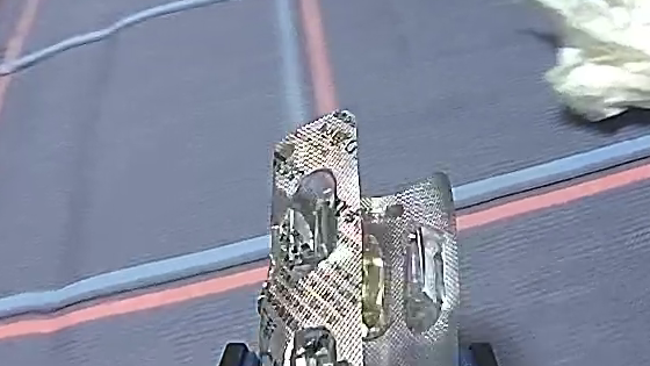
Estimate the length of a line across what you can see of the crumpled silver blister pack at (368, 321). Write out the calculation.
Real span ≈ 3.3 cm
Opposite edges: (257, 318), (456, 324)
Span in pixels = sqrt((456 - 257)^2 + (324 - 318)^2) = 199 px
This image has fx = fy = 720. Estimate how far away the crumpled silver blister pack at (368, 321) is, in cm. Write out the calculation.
Depth = focal length * real span / span in pixels = 720 * 3.3 / 199 = 11.9 cm
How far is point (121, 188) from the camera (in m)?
0.254
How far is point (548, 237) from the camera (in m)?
0.204
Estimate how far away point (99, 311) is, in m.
0.218
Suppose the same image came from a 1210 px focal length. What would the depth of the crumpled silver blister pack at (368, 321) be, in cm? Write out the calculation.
Depth = focal length * real span / span in pixels = 1210 * 3.3 / 199 = 20.1 cm
